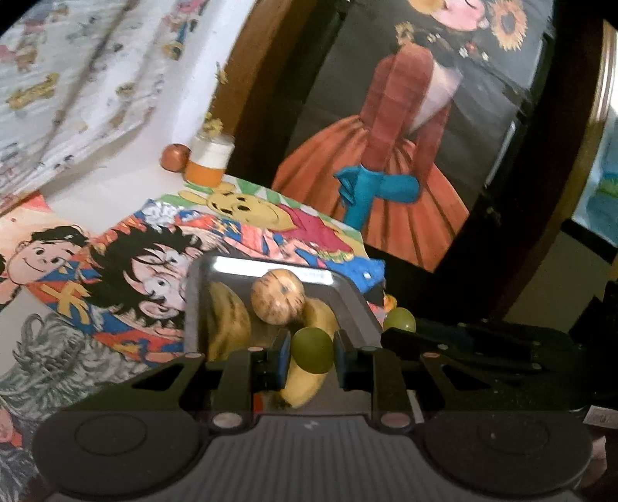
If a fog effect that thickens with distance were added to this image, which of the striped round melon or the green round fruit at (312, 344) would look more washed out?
The striped round melon
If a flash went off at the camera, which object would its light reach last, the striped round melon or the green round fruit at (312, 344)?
The striped round melon
